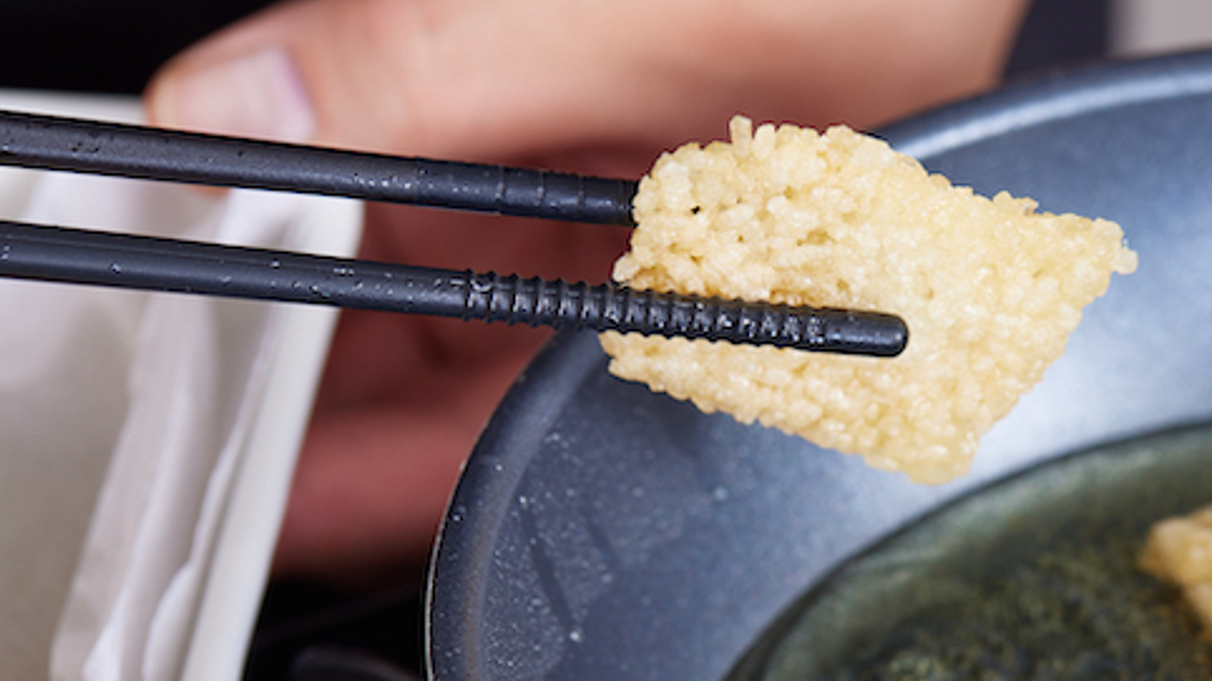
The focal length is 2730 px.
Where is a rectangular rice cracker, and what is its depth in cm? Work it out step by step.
Pixel: (861, 260)
Opposite edges: (634, 250), (1077, 325)
Size in pixels = √((1077 − 634)² + (325 − 250)²) = 449 px
Physical size ≈ 5.2 cm
Depth = focal length × physical size / size in pixels = 2730 × 5.2 / 449 = 31.6 cm
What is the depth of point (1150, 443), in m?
0.401
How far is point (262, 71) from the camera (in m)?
0.383
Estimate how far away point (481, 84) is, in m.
0.394
